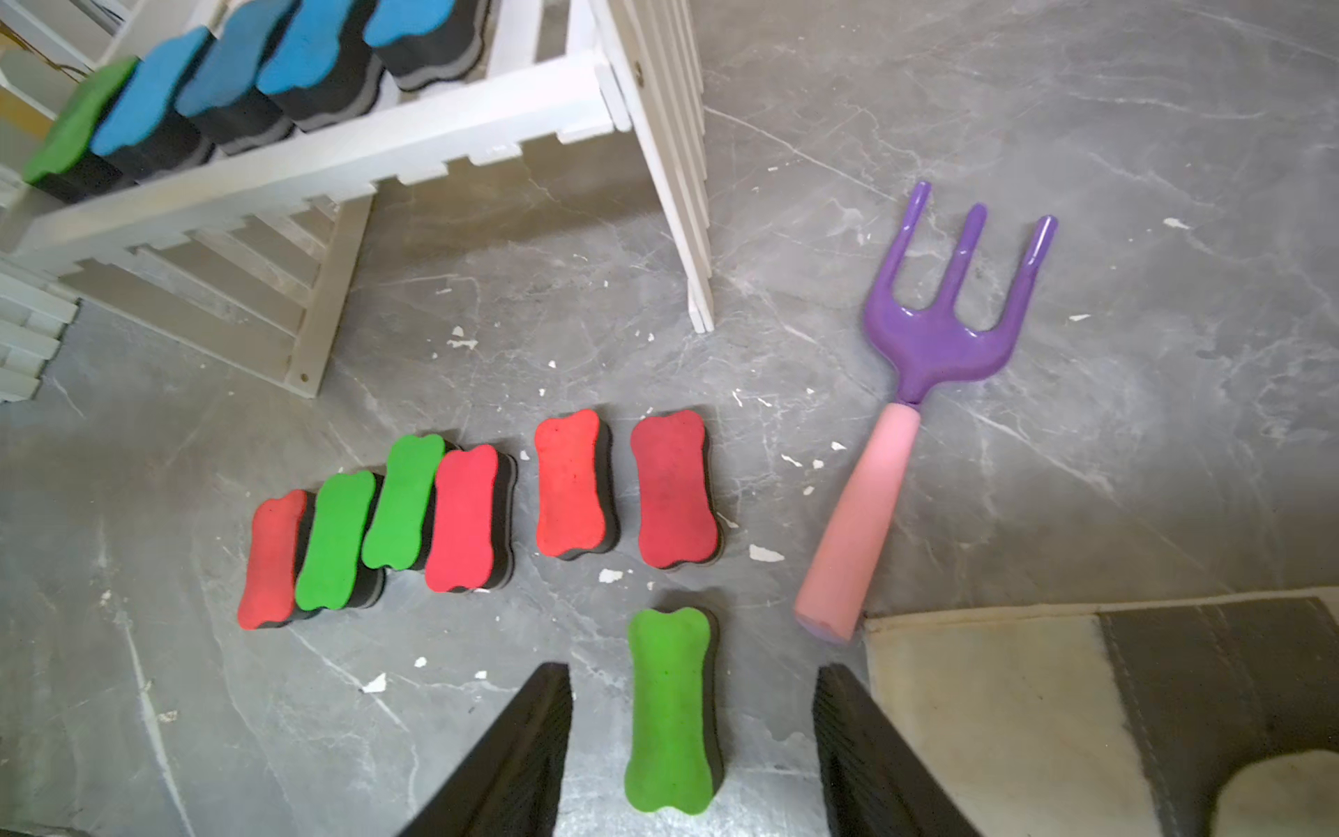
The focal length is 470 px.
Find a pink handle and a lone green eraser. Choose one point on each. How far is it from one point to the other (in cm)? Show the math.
Pink handle: at (861, 528), depth ≈ 20.2 cm
Lone green eraser: at (670, 710), depth ≈ 19.4 cm
Gap in the image plane ≈ 10.6 cm
Depth gap = 20.2 - 19.4 = 0.8 cm
Total distance = sqrt(gap in the image plane^2 + depth gap^2) = sqrt(10.6^2 + 0.8^2) = 10.6 cm
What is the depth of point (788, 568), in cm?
22.1
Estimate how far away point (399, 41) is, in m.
0.169
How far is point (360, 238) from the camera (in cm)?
36.9
